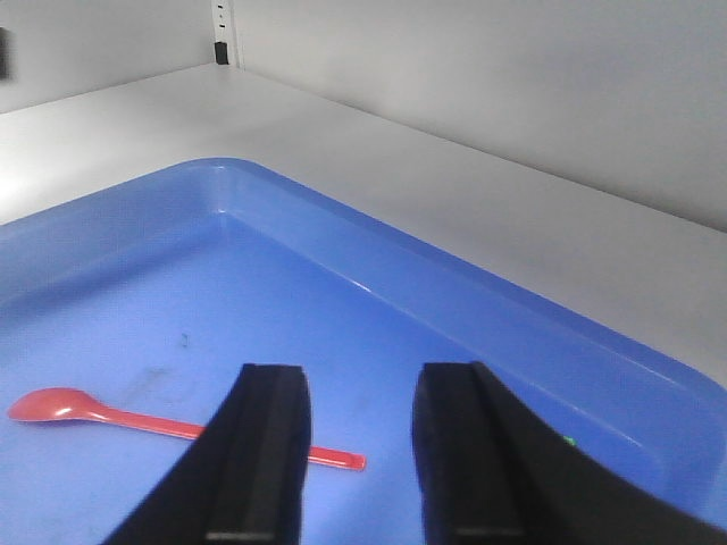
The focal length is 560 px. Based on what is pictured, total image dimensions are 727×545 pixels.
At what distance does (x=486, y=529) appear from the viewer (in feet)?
0.231

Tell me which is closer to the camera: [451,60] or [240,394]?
[240,394]

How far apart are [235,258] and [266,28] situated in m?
0.351

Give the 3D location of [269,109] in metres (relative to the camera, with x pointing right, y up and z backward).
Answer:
(-0.086, 0.132, -0.524)

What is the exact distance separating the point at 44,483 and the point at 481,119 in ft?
1.236

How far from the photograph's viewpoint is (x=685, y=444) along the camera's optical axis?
20.7 cm

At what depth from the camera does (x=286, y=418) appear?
0.305 ft

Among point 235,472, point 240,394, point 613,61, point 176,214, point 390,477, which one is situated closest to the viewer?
point 235,472

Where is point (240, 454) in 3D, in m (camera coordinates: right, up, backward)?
(-0.018, -0.030, -0.084)

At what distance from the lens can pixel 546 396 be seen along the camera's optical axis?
24.1 centimetres

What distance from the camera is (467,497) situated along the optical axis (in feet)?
0.251

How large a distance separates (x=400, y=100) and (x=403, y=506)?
37.5cm

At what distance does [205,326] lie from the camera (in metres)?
0.270

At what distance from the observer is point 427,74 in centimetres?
46.9

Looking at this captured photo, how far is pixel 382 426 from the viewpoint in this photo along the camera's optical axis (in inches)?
8.91

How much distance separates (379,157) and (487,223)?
11.8 centimetres

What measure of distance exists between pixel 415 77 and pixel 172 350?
323mm

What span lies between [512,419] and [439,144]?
0.391 meters

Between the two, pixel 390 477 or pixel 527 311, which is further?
pixel 527 311

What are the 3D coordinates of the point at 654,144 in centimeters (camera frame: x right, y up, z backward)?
(19.2, 7.0, -37.2)

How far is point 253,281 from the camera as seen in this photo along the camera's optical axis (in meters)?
0.300

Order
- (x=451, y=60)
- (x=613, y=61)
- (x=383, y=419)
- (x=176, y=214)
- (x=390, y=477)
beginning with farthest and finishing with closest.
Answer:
1. (x=451, y=60)
2. (x=613, y=61)
3. (x=176, y=214)
4. (x=383, y=419)
5. (x=390, y=477)

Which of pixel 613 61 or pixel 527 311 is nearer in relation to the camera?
pixel 527 311
